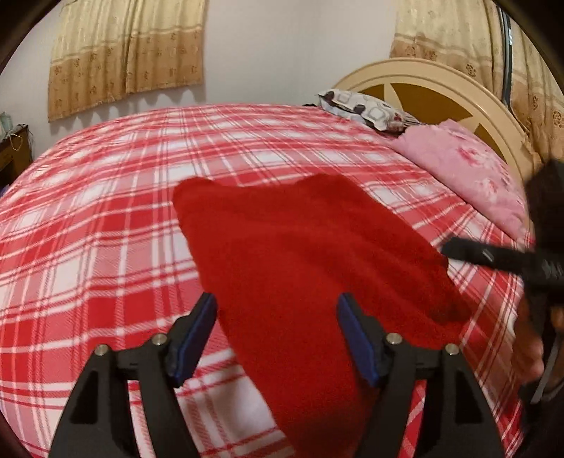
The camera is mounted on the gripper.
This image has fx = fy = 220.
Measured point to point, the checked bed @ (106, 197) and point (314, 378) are 34 cm apart.
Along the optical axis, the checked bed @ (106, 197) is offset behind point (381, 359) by 18 cm.
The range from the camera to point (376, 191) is 36 cm.
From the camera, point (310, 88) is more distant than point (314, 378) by 157 cm.
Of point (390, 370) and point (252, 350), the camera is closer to point (390, 370).
